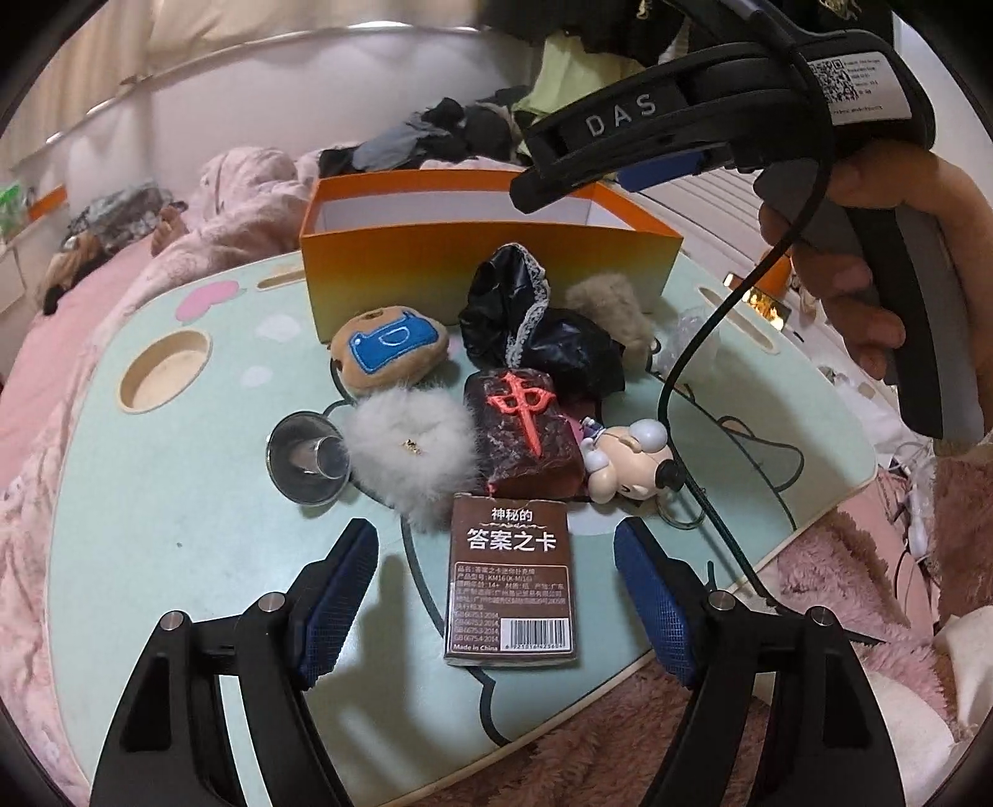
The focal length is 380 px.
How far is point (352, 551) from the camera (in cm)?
9.3
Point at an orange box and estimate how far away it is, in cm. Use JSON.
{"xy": [391, 236], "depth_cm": 16.2}
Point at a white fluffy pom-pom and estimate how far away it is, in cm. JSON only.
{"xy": [408, 441], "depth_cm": 13.2}
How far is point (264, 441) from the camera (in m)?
0.15
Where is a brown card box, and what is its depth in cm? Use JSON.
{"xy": [508, 614], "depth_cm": 10.4}
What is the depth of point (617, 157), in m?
0.09
